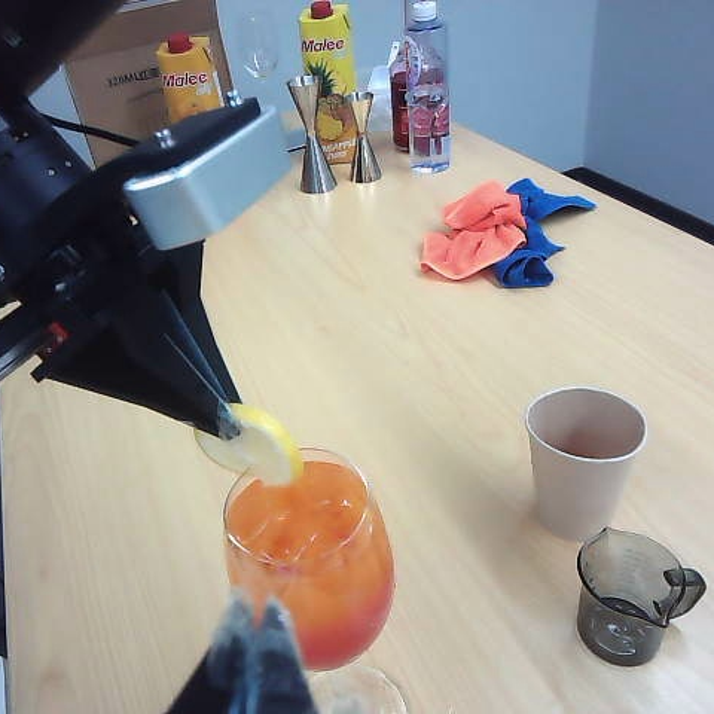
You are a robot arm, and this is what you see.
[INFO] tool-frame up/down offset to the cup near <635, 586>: Down by 27.4 centimetres.
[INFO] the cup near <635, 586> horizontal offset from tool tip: Right by 20.5 centimetres.
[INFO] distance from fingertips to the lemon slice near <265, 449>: 20.5 centimetres.
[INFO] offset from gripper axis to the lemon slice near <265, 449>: Left by 2.0 centimetres, then down by 11.1 centimetres.
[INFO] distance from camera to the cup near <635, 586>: 43.7 centimetres.
